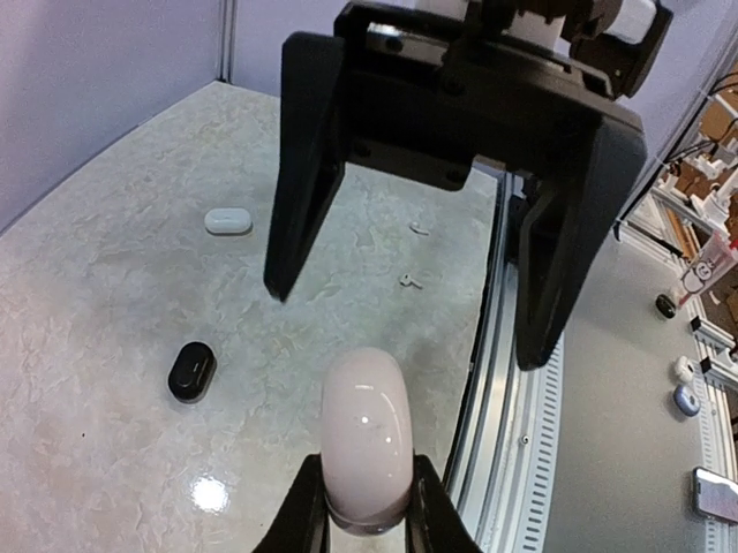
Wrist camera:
From where the picture was taken, point (349, 506) is about 3 inches away.
In the real scene, point (247, 494) and point (529, 389) are separated by 14 inches, point to point.
Point (443, 409) sits 17 inches from the camera.
By my estimate, point (608, 489) is 15 inches from the camera.
Looking at point (560, 449) and point (355, 517), the one further back is point (560, 449).
Between point (608, 489) and point (355, 517), the distance is 20 inches.
The extra depth of point (529, 389) over point (247, 494) is 6 inches.
